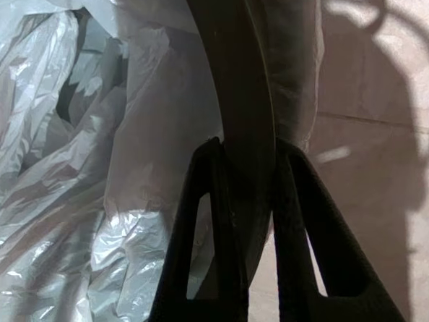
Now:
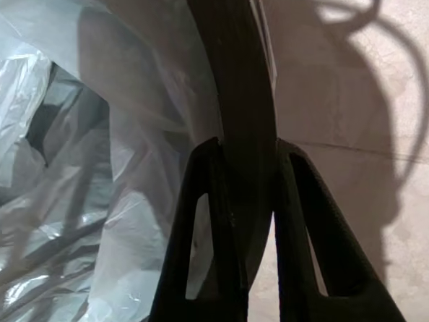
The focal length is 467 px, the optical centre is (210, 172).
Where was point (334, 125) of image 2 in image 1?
[358, 96]
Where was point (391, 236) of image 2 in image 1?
[413, 215]
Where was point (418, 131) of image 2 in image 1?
out of view
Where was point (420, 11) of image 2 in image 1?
out of view
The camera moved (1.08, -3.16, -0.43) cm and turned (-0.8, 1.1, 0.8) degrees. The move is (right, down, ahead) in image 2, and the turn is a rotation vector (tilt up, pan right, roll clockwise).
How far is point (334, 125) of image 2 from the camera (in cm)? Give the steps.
Match in image 1: (358, 96)
Lens distortion: small
Corrected for the turn = (358, 96) rotated by (0.8, -1.1, -0.8) degrees = (347, 88)
Disparity in y = 88 - 125 = -37 px
Pixels from centre = 88 - 172 = -84 px
Depth = (focal length × move down - pixels from centre × move ahead) / disparity = (467 × (-3.16) - (-84) × (-0.43)) / (-37) = (-1475.72 - 36.12) / (-37) = -1511.84 / (-37) = 40.9 cm
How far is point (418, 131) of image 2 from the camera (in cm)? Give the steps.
Match in image 1: out of view, so can't triangulate
Depth ≈ 39.9 cm
